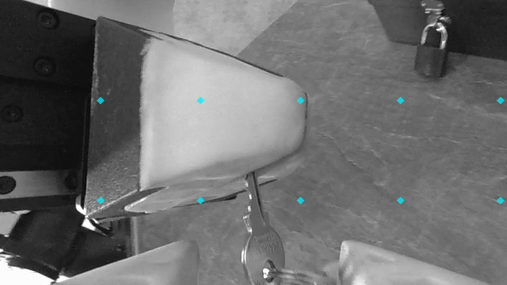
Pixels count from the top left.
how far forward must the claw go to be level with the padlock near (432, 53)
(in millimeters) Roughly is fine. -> 256 mm.
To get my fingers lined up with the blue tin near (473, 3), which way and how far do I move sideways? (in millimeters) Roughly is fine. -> 167 mm to the right.
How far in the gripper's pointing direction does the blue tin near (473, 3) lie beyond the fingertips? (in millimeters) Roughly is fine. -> 224 mm.
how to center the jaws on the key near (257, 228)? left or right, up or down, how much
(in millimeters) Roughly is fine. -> 3 mm to the left; 12 mm up.
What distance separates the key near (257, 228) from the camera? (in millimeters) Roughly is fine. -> 87 mm.
